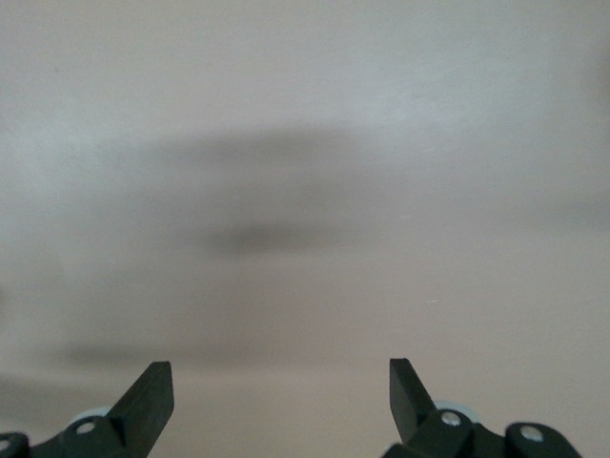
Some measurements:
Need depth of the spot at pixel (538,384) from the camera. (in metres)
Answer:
The camera is 0.449m from the spot at pixel (538,384).
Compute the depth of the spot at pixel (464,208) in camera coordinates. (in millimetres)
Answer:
About 401mm from the camera.
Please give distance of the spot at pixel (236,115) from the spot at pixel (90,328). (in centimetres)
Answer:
approx 34.5cm
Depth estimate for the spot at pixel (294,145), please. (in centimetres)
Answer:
Roughly 39.9cm.
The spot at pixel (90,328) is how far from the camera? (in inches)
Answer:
Roughly 19.2in from the viewpoint.
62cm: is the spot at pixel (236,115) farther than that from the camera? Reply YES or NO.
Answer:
NO
